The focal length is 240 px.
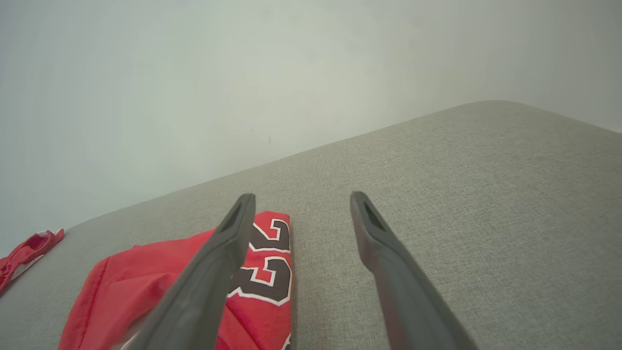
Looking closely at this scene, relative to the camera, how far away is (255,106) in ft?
1.883

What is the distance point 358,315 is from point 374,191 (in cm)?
14.2

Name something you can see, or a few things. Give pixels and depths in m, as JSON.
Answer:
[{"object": "garment", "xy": [262, 271], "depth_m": 0.187}]

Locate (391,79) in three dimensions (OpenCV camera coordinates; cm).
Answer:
(18.7, -26.3, 54.6)

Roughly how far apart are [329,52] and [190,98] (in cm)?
34.5

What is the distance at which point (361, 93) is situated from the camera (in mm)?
561

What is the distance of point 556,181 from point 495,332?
166mm

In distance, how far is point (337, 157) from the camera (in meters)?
0.378

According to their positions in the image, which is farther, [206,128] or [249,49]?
[206,128]

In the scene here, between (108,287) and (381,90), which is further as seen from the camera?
(381,90)

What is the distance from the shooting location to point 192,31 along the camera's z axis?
496 mm

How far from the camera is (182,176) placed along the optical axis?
663 mm

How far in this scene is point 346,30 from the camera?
0.499 metres

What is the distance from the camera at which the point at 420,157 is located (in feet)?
0.995

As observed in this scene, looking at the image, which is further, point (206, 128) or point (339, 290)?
point (206, 128)

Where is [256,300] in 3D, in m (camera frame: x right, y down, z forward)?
(-0.039, 0.076, 0.165)

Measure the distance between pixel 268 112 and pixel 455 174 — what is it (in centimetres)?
45.4

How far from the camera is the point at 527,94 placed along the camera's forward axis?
0.557 meters
